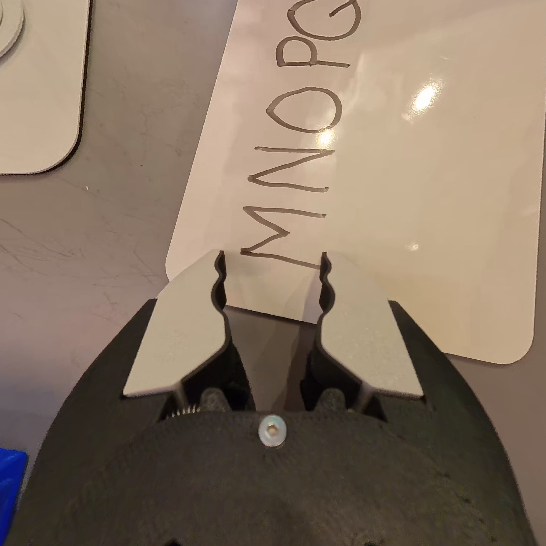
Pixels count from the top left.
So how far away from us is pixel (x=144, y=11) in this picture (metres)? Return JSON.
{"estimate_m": 0.171}

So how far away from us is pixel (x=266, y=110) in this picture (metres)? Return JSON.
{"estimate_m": 0.160}

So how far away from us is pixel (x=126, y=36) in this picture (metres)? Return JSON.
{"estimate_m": 0.168}

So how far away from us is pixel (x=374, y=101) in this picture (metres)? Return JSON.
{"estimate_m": 0.160}

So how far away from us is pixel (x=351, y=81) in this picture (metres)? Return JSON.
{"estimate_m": 0.162}

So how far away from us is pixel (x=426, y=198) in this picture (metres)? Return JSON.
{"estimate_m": 0.150}

